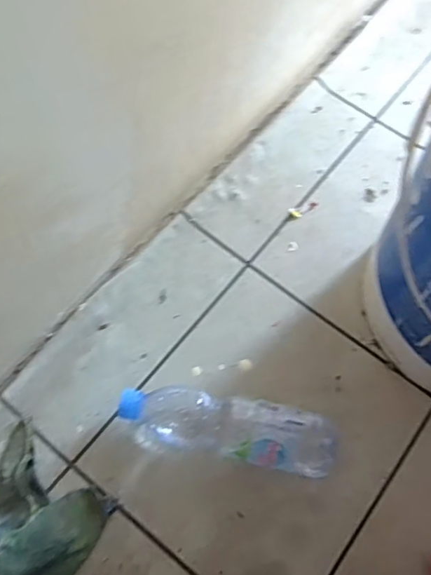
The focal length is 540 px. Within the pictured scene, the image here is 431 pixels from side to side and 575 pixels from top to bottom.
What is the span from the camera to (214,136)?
0.696m

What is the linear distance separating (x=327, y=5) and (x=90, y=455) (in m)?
0.685

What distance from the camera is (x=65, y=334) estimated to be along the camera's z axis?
2.221ft

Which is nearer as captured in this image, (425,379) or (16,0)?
(16,0)

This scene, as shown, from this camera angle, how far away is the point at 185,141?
635 mm

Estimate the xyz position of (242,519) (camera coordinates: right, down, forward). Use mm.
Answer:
(30, 251, 611)

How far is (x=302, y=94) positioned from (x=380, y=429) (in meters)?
0.508

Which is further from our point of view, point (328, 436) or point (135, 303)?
point (135, 303)

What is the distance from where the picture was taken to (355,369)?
677 mm

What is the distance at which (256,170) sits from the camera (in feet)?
2.529

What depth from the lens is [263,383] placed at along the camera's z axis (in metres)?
0.666

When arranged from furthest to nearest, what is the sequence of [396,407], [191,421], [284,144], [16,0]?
1. [284,144]
2. [396,407]
3. [191,421]
4. [16,0]

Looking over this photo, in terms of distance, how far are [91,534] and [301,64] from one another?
0.675 m

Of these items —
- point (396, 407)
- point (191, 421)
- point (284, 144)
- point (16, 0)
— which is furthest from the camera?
point (284, 144)

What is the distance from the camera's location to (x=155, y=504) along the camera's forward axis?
621 millimetres

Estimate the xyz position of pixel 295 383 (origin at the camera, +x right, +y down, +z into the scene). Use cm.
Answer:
(9.9, 11.6, 67.1)

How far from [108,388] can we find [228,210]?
0.924ft

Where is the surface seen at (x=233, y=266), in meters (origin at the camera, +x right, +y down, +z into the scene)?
(0.025, -0.030, 0.719)

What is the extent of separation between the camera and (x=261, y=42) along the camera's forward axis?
62.7 cm

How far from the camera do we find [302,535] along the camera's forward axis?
601 millimetres

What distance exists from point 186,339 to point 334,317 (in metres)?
0.193

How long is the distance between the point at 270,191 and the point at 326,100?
198mm
